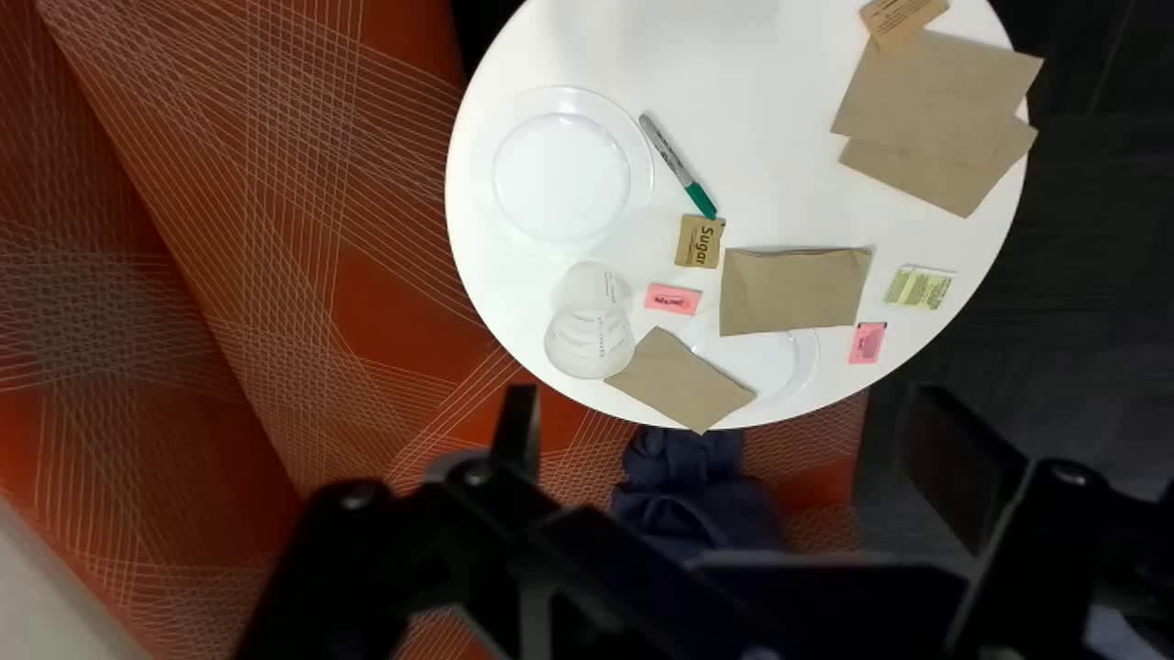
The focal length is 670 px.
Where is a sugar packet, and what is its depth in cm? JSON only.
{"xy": [700, 242], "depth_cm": 74.0}
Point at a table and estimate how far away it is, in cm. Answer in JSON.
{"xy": [780, 101], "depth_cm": 65.0}
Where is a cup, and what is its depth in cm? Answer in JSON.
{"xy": [589, 326], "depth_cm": 70.6}
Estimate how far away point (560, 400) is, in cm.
121.7
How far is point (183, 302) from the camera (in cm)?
107.4
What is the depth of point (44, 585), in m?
1.025
